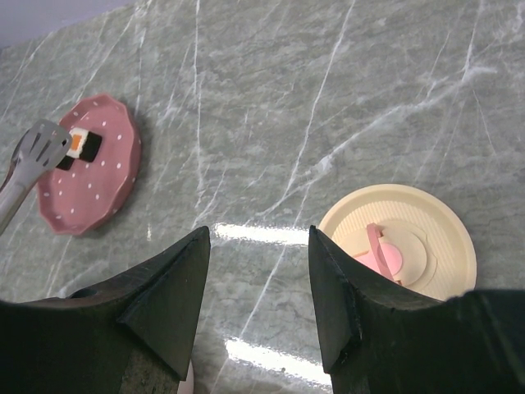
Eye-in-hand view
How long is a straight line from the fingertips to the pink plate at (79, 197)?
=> 38.0 cm from the fingertips.
